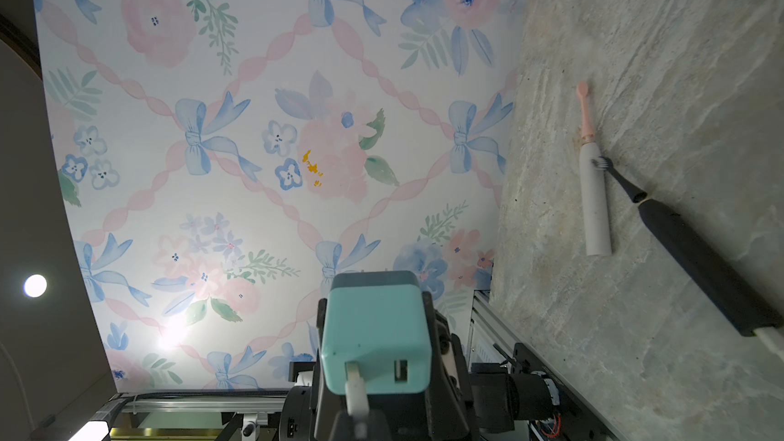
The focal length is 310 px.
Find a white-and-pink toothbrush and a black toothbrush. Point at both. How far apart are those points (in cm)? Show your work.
White-and-pink toothbrush: at (594, 201), depth: about 37.6 cm
Black toothbrush: at (704, 263), depth: about 25.7 cm
Gap across the image: about 6.7 cm
Depth gap = 37.6 - 25.7 = 11.9 cm
Total distance = sqrt(gap across the image^2 + depth gap^2) = sqrt(6.7^2 + 11.9^2) = 13.7 cm
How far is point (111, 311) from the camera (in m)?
0.719
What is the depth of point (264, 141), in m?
0.656
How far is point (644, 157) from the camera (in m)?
0.329
